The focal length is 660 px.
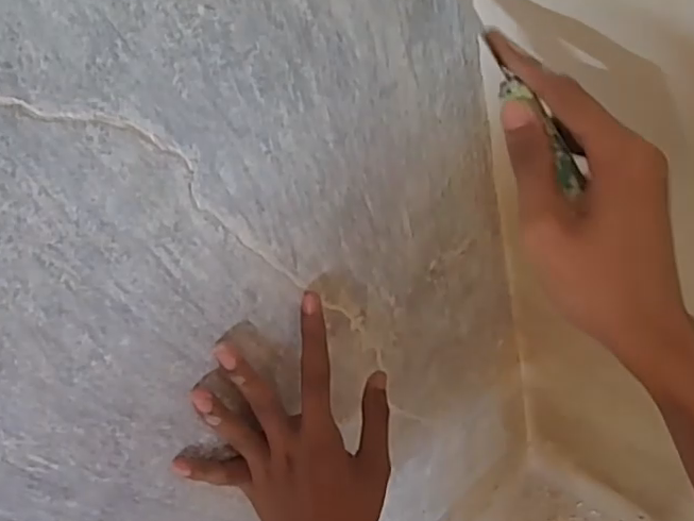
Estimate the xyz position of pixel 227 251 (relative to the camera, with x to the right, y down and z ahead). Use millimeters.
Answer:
(-58, -4, 314)

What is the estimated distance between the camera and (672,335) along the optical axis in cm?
26.1

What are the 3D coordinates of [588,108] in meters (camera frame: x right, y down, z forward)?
(0.106, -0.068, 0.272)

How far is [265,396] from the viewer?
14.93 inches

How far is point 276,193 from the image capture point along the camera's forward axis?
321 millimetres

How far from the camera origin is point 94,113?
21.9 cm

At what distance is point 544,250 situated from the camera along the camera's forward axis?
0.879 feet

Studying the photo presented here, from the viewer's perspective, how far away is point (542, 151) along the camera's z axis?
0.285 meters

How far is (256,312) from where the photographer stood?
1.177 feet

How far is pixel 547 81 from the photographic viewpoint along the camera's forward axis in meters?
0.283

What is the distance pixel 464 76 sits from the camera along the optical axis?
0.398 meters

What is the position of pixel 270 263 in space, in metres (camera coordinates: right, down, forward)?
(-0.041, 0.001, 0.346)
